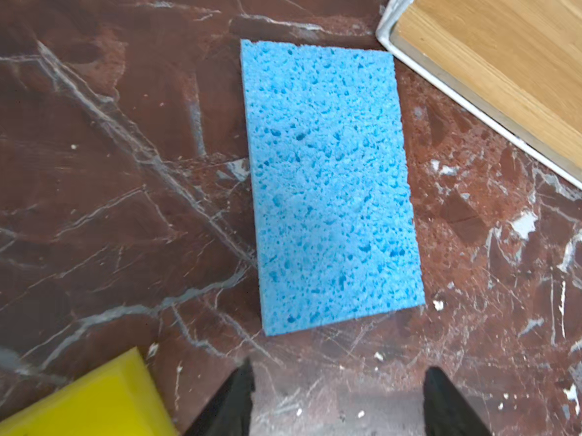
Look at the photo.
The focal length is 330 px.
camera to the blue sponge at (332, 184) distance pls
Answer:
15.6 cm.
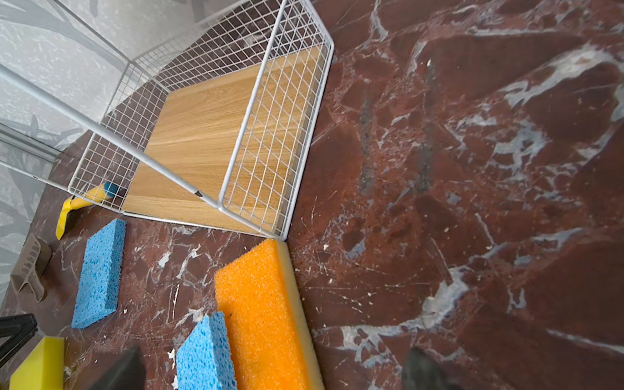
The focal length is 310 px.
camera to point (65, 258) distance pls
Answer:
48.3 cm.
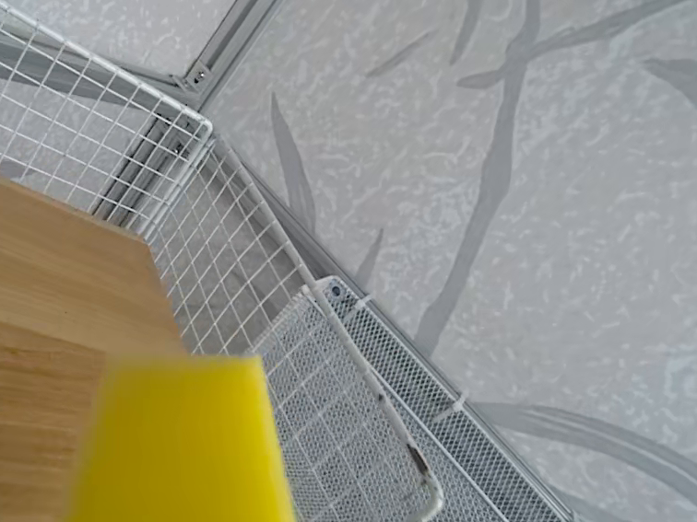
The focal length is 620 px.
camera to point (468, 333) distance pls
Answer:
67.5 cm.
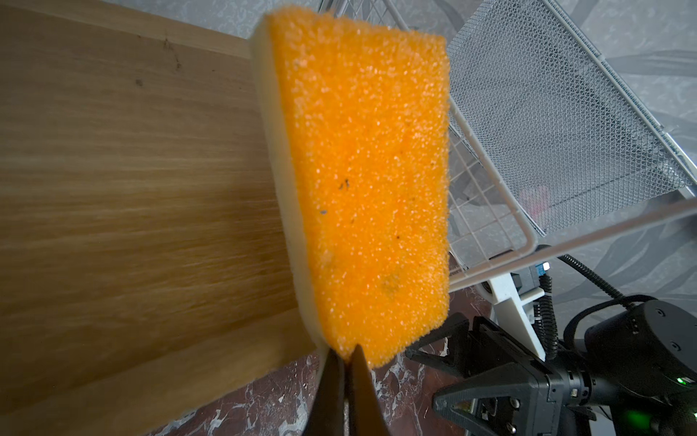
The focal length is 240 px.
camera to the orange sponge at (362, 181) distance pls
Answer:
7.9 cm.
